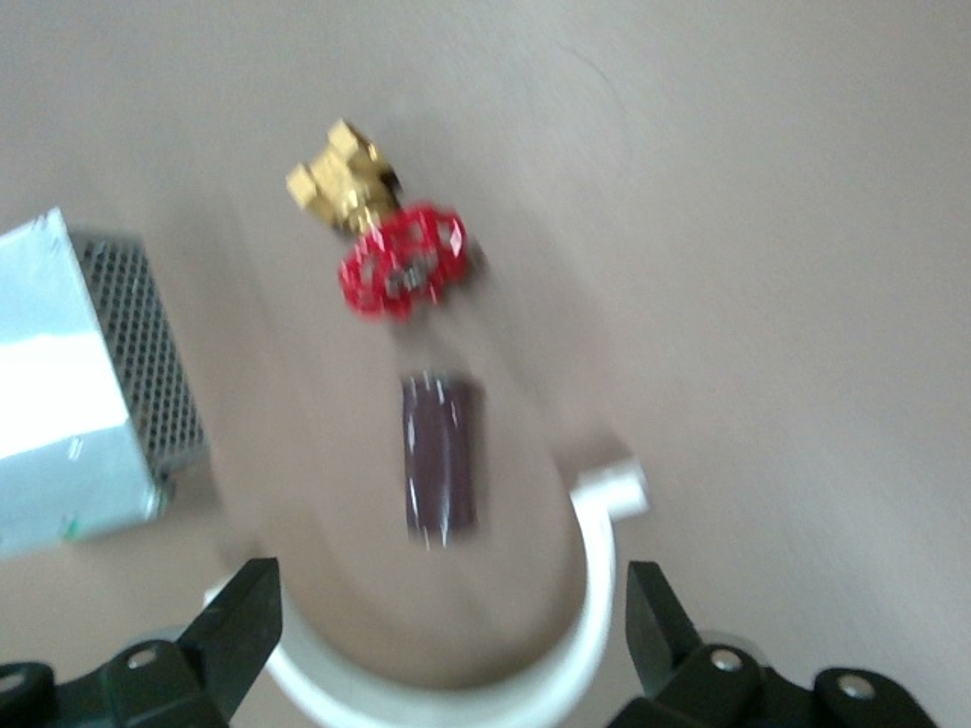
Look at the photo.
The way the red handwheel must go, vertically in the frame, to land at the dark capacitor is down.
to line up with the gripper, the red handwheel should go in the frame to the right.
